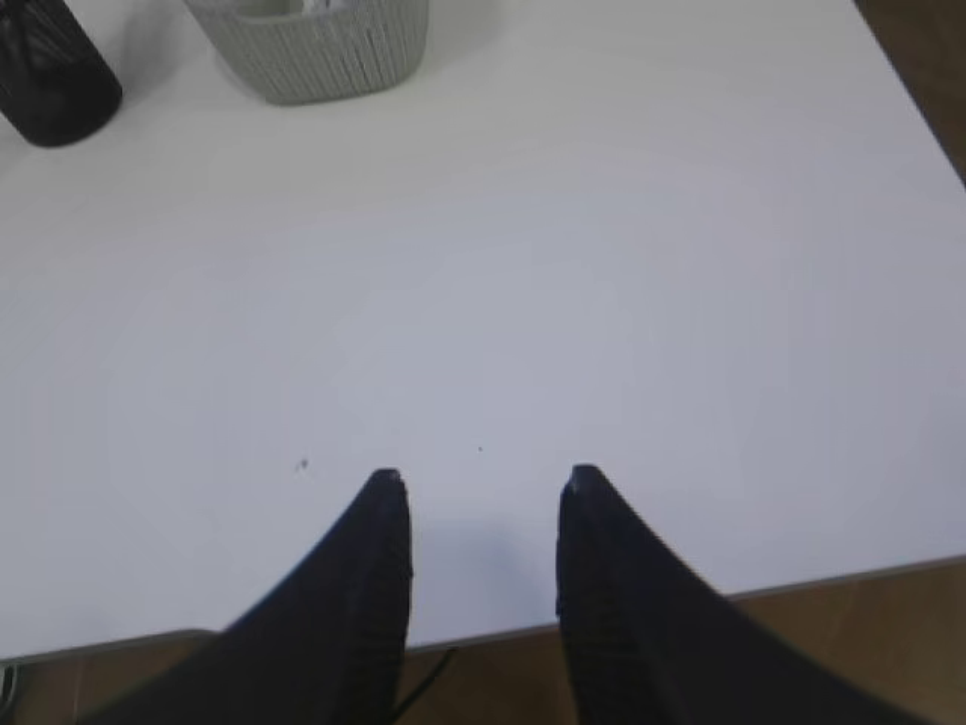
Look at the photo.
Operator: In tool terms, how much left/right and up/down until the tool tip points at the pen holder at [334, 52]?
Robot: Shift it 8.4 cm to the left and 4.0 cm up.
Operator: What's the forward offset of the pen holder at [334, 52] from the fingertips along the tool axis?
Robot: Approx. 40.9 cm.
